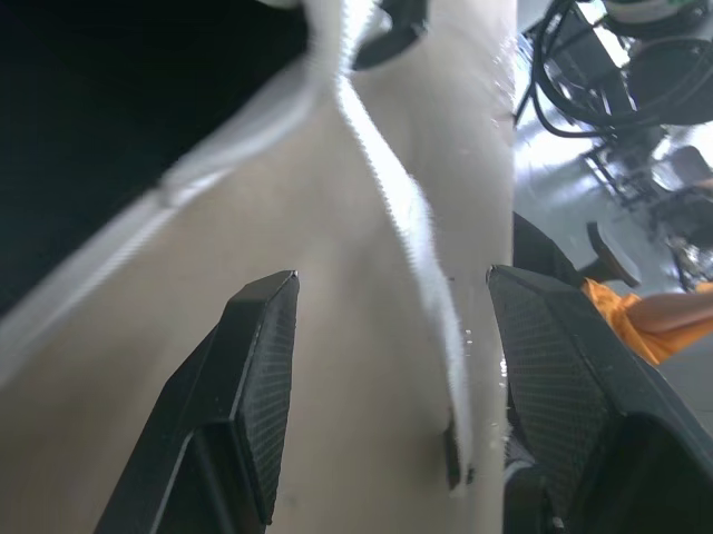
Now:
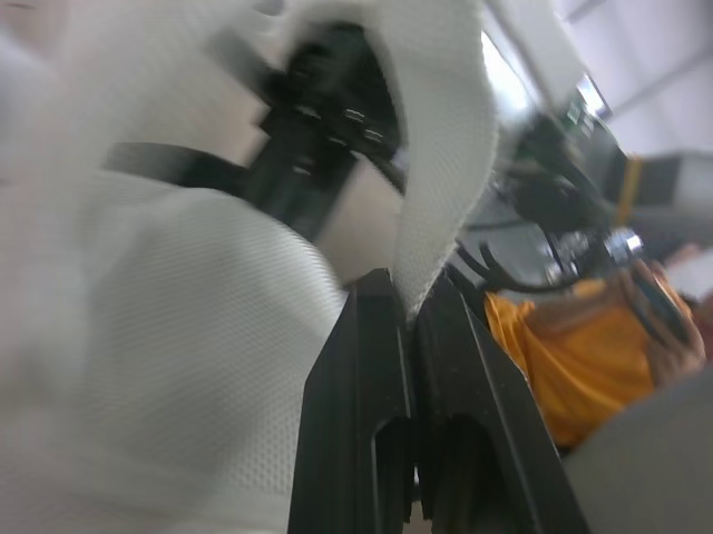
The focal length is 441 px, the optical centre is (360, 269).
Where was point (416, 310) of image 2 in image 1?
moved
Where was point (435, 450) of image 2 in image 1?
on the gripper
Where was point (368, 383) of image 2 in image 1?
on the gripper
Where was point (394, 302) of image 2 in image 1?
on the gripper
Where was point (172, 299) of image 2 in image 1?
out of view
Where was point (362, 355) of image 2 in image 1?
on the gripper
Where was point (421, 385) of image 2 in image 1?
on the gripper
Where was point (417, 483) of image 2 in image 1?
on the gripper
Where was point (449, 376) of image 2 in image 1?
on the gripper
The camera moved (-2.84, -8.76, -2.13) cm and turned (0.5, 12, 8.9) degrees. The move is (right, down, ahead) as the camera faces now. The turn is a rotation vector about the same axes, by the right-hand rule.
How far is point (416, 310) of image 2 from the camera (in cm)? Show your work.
Same point in image 1: it moved, so can't triangulate
Estimated depth ≈ 7.2 cm
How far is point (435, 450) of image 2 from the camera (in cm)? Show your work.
Same point in image 1: it moves with the camera, so can't triangulate
Estimated depth ≈ 6.0 cm
